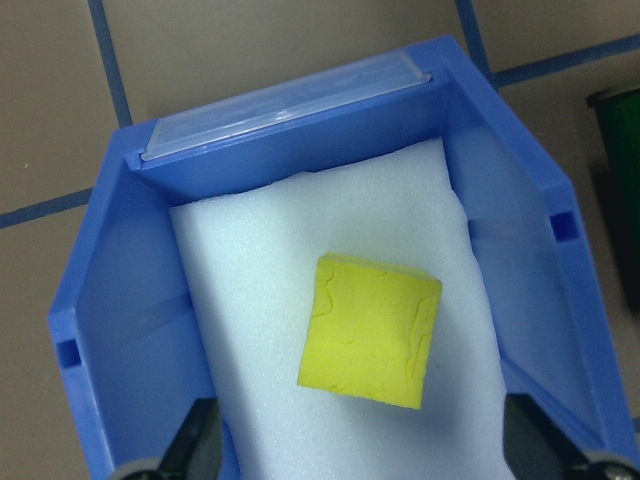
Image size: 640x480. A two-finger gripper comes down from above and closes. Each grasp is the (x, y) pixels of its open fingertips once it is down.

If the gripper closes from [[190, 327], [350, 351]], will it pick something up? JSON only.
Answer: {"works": false, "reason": "finger_hits_object"}

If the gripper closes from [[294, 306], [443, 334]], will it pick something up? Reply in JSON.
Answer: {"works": true}

